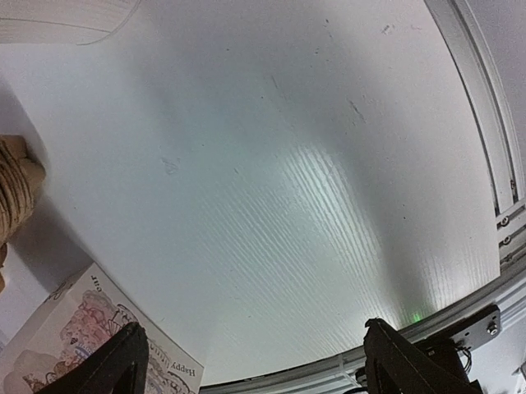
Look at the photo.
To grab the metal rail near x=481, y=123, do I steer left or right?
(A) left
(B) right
B
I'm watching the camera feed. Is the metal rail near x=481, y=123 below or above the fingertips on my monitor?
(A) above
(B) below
A
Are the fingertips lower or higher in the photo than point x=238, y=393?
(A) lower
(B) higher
B
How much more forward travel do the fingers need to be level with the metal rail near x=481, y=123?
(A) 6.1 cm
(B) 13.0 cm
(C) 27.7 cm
B
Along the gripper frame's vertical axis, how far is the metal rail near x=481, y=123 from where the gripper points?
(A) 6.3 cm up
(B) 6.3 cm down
A
